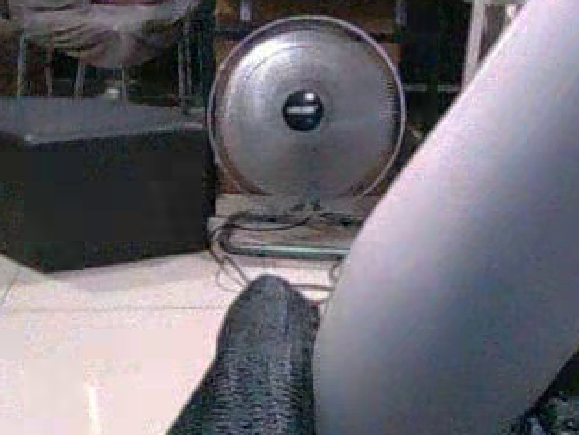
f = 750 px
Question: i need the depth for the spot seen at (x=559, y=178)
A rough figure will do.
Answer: 60 mm

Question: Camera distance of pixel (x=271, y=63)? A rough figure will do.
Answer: 1521 mm

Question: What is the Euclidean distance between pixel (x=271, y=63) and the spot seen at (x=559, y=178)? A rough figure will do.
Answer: 1493 mm

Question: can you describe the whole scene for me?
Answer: it's a blurry indoor view across a shiny pale tiled floor, with a round silvery fan-like object and some loose cables near its base. a big black boxy thing sits to the left, and the background is dark and cluttered. up close there's a dark textured rounded tip and a large smooth pale grey shape on the right.

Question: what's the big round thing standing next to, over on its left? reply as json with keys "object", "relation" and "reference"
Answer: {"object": "big round thing", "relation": "next to", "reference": "black box"}

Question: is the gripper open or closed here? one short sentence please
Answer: it's hard to tell from this view whether it's open or closed.

